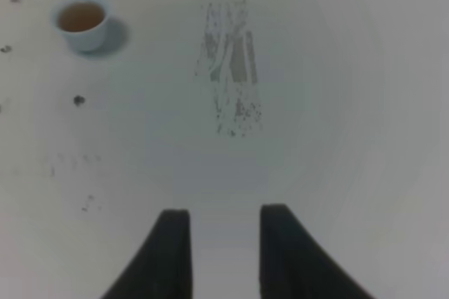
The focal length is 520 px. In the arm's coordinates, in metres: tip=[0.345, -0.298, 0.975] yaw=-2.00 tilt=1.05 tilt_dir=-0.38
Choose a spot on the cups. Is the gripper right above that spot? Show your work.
Cups: pixel (82, 20)
Where the gripper would land: below the picture
Error right in the picture ≈ -0.131 m
Error up in the picture ≈ 0.314 m
Picture right, in the arm's axes = (cos(yaw), sin(yaw)) = (cos(-2.00), sin(-2.00)) = (-0.416, -0.909)
Picture up, in the arm's axes = (-sin(yaw), cos(yaw)) = (0.909, -0.416)
Move = error right × picture right + error up × picture up = -0.131 × (-0.416, -0.909) + 0.314 × (0.909, -0.416) = (0.340, -0.012) m
Target = tip + move = (0.345, -0.298) + (0.340, -0.012) = (0.685, -0.310) m
Distance to move = √(0.340² + (-0.012)²) = 0.340 m
Lined up (within 0.02 m)? 0.340 ≥ 0.02, so no
